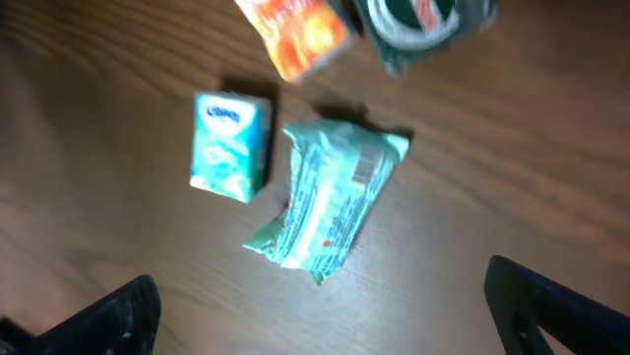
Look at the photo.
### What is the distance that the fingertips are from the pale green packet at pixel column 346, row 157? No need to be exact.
Roughly 118 mm

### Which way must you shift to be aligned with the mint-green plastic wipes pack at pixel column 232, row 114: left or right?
Left

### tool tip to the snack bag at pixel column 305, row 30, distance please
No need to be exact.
Roughly 154 mm

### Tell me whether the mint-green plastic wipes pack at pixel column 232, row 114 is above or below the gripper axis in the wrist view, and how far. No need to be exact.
18 mm up

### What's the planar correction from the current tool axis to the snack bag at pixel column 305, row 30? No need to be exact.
5 mm left and 71 mm up

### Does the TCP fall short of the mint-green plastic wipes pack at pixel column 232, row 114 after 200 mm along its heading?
No

